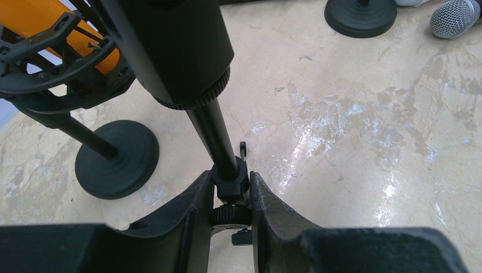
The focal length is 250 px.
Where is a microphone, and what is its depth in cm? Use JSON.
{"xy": [456, 15], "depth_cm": 32.6}
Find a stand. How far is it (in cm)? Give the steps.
Position in the image: (358, 18)
Edge pixels: (325, 19), (395, 19)
Apparent size = 395 − 325 = 70 px
Real size ≈ 10.4 cm
Depth = focal length × real size ÷ apparent size = 250 × 10.4 ÷ 70 = 37.1 cm
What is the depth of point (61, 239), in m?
0.032
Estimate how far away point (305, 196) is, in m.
0.284
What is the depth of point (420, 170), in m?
0.283
